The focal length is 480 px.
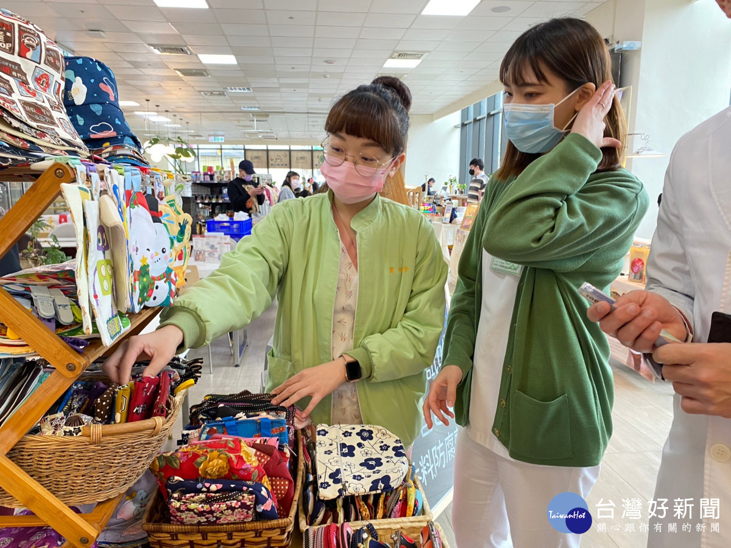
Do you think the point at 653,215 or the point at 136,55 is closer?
the point at 653,215

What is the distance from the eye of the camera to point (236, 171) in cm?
2222

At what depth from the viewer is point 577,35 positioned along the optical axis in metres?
1.07

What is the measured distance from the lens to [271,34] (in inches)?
318

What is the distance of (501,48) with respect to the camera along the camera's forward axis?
8773 mm

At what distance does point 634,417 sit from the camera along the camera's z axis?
323 centimetres

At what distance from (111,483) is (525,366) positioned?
87 cm

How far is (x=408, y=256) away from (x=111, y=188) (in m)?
0.79

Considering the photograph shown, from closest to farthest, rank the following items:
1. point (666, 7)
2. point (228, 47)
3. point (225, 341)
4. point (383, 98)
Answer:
point (383, 98), point (225, 341), point (666, 7), point (228, 47)

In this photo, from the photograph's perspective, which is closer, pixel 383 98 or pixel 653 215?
pixel 383 98

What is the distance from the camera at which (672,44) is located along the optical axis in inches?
245

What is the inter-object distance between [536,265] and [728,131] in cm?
41

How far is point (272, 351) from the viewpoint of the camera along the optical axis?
4.60 ft

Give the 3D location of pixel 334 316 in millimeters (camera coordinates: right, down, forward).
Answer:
(-86, 117, 1312)

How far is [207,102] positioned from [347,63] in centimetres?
616

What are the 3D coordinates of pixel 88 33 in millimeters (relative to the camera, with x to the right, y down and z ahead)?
(-4561, -3950, 7887)

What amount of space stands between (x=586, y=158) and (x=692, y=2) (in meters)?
7.08

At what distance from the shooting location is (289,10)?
6953mm

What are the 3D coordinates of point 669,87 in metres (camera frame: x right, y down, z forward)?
(3.98, -2.44, 6.29)

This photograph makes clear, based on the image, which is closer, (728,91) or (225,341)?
(225,341)

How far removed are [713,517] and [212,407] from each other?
1.03 m

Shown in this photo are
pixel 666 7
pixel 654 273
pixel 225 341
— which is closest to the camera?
pixel 654 273

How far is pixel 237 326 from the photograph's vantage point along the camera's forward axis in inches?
45.2
